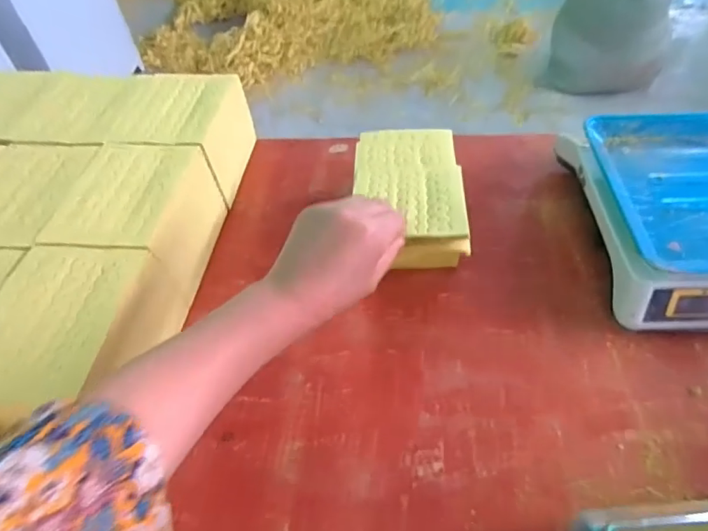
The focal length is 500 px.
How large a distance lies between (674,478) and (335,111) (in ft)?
6.976

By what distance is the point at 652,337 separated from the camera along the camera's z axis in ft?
1.669

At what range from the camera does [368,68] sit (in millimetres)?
2505

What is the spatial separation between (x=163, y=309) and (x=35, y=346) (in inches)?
4.83

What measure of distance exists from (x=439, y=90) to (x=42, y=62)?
165.1cm

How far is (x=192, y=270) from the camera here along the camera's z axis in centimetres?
59.6

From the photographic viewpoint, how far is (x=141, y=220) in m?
0.528

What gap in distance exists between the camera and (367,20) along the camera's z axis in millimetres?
2666

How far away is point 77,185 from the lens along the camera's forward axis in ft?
1.871

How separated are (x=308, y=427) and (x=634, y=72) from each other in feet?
7.240

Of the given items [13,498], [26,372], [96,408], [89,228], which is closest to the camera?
[13,498]

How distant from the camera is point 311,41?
2.568 m

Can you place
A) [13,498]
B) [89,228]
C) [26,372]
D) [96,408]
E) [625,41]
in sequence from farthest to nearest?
1. [625,41]
2. [89,228]
3. [26,372]
4. [96,408]
5. [13,498]

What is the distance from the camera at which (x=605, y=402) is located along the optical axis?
469 millimetres

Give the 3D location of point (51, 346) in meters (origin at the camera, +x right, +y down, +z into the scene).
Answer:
(-0.254, 0.068, 0.439)

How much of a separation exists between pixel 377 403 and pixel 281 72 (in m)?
2.305

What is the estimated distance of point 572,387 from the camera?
0.481 meters

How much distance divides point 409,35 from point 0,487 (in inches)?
107.05

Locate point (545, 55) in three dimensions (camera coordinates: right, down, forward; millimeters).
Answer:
(936, -1027, 2393)

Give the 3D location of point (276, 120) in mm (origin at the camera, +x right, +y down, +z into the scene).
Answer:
(-335, -638, 2221)

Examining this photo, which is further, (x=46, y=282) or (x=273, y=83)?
(x=273, y=83)

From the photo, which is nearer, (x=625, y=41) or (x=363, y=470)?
(x=363, y=470)

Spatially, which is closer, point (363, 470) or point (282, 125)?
point (363, 470)
